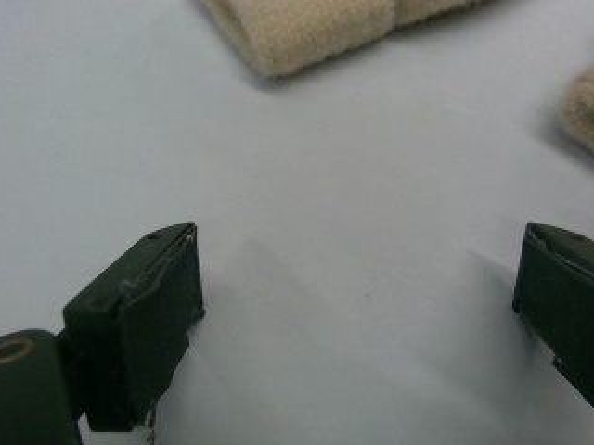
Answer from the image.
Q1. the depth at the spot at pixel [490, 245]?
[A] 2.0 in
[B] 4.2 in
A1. [B]

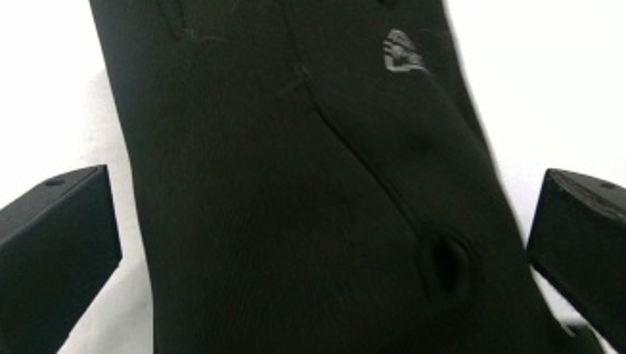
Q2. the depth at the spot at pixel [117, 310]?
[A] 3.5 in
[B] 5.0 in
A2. [A]

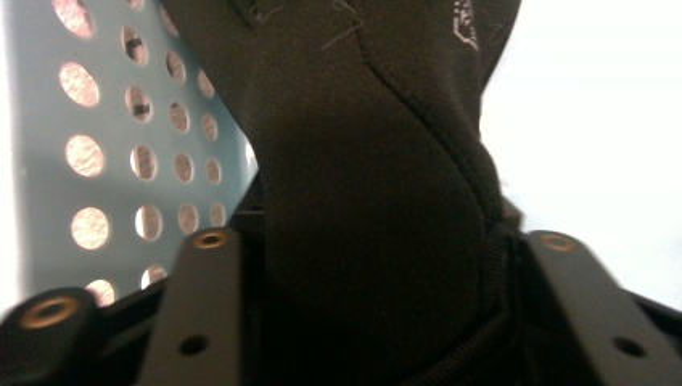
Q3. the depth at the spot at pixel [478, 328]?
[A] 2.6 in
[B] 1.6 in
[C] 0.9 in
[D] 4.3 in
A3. [A]

